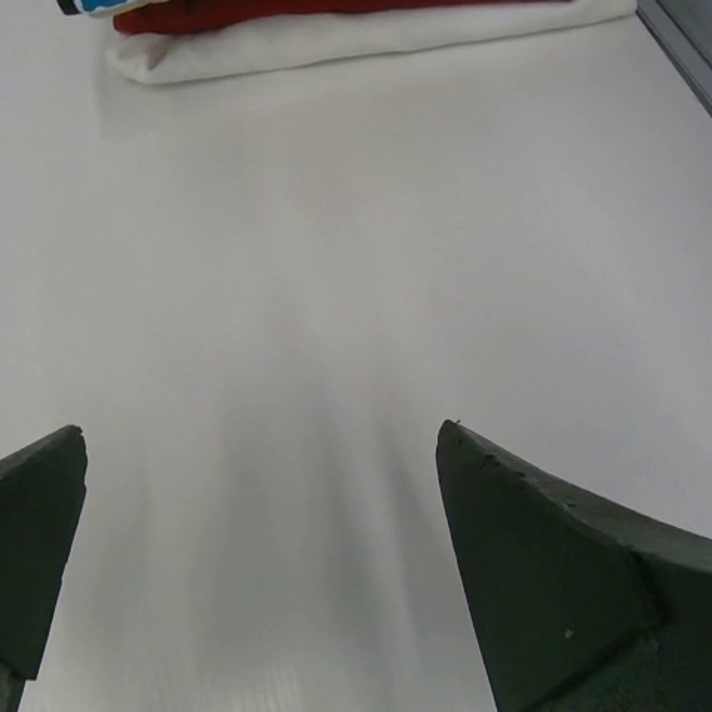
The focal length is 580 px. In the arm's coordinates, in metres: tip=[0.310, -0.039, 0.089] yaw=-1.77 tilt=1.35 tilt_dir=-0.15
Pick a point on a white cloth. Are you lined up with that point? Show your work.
White cloth: pixel (289, 40)
Where the gripper would land if lowered straight down: (312, 507)
Error right in the picture ≈ -0.001 m
Error up in the picture ≈ 0.227 m
Picture right, in the arm's axes = (cos(yaw), sin(yaw)) = (cos(-1.77), sin(-1.77)) = (-0.198, -0.980)
Picture up, in the arm's axes = (-sin(yaw), cos(yaw)) = (0.980, -0.198)
Move = error right × picture right + error up × picture up = -0.001 × (-0.198, -0.980) + 0.227 × (0.980, -0.198) = (0.223, -0.044) m
New position = tip + move = (0.310, -0.039) + (0.223, -0.044) = (0.533, -0.083) m
Length of the move = √(0.223² + (-0.044)²) = 0.227 m
Lined up (within 0.02 m)? 0.227 ≥ 0.02, so no
